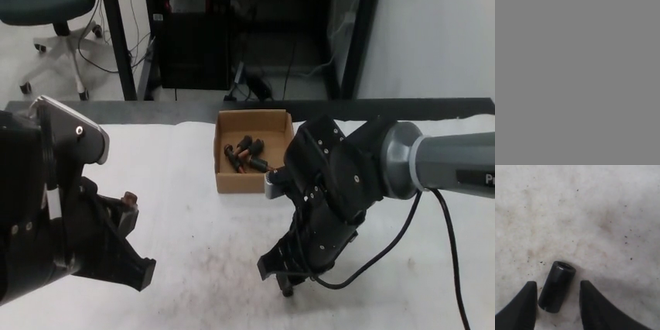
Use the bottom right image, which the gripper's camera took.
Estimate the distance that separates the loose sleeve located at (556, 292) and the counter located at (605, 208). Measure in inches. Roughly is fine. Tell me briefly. Roughly 3 inches in a straight line.
